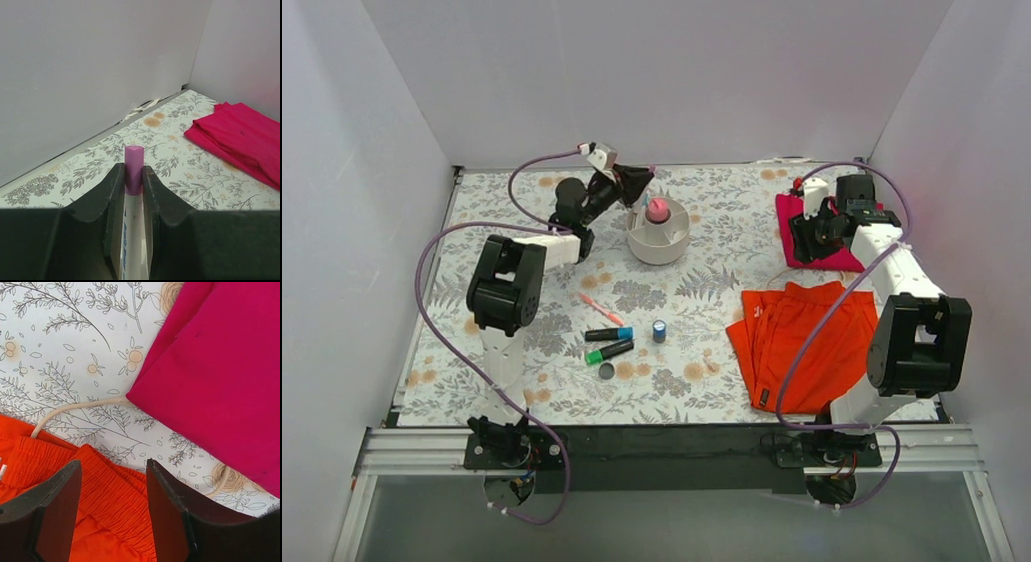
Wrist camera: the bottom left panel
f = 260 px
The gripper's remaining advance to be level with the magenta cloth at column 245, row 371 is 10.2 cm.
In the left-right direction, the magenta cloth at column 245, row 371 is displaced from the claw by 11.4 cm right.
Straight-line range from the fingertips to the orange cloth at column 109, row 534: 12.3 cm.
